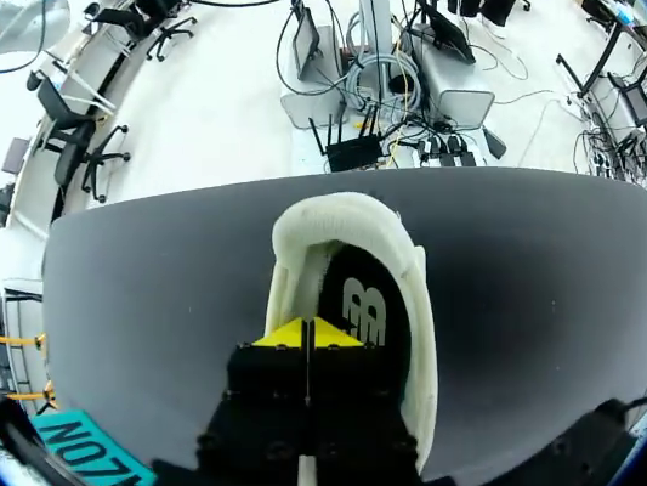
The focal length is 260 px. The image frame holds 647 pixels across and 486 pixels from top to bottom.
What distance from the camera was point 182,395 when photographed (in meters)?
0.199

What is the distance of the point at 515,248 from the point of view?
0.542 feet

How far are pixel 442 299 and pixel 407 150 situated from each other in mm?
818

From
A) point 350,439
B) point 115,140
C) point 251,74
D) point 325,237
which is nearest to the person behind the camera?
point 350,439

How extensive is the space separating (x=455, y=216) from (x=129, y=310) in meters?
0.352

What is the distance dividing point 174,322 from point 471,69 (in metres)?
1.067

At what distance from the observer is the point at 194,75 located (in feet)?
4.756

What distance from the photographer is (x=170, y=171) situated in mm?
1276

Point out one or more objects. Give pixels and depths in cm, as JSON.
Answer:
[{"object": "insole", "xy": [365, 300], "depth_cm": 13.2}]

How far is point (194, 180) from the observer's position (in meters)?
1.203

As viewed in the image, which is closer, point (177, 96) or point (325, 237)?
point (325, 237)

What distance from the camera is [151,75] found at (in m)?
1.665

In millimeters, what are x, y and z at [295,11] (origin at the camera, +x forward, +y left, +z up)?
(712, 90, 929)

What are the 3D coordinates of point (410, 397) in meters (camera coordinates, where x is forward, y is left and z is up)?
(0.090, -0.038, -0.066)

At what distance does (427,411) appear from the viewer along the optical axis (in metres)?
0.085

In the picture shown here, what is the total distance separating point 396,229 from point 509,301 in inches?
5.69

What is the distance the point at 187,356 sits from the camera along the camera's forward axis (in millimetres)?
206

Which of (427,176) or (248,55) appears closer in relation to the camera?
(427,176)
